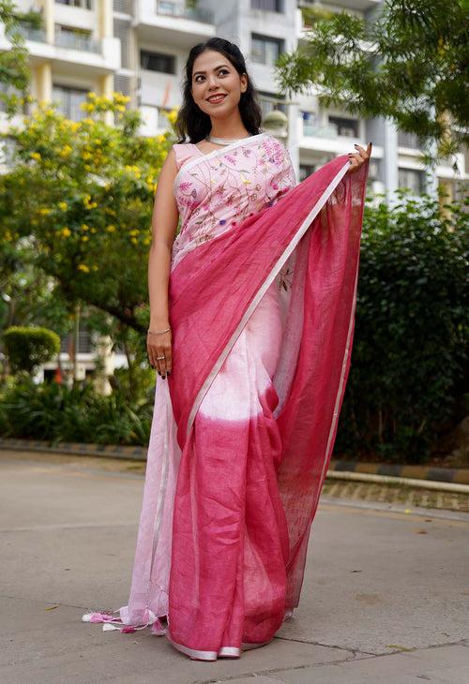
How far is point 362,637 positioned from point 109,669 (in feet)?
2.78

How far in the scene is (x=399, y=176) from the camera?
3847 centimetres

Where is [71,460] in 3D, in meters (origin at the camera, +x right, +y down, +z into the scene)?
(-1.95, 1.42, 11.58)

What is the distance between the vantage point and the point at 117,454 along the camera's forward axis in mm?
11867

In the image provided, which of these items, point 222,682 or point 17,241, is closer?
point 222,682

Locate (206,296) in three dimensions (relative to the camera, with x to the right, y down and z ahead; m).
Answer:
(-0.09, -0.15, 3.25)

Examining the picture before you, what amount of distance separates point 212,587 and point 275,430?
543mm

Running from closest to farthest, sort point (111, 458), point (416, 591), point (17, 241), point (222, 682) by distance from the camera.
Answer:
point (222, 682), point (416, 591), point (111, 458), point (17, 241)

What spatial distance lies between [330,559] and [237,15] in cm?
3284

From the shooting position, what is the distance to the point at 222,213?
3.34 meters

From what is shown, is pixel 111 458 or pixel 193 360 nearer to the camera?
pixel 193 360

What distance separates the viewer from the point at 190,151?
11.4ft

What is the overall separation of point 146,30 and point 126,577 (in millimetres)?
33101

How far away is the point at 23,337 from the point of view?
763 inches

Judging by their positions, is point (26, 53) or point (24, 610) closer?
point (24, 610)

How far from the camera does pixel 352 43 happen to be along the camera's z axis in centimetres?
770

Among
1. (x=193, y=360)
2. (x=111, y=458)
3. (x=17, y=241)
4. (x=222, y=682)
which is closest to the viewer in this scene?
(x=222, y=682)

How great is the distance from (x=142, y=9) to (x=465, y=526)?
104ft

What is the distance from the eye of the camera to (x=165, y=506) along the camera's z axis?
3.31m

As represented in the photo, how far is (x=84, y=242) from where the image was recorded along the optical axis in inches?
533

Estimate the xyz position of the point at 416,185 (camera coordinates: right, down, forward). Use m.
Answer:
(7.33, -6.32, 38.78)

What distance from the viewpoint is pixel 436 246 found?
342 inches

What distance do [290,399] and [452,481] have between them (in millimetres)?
4992
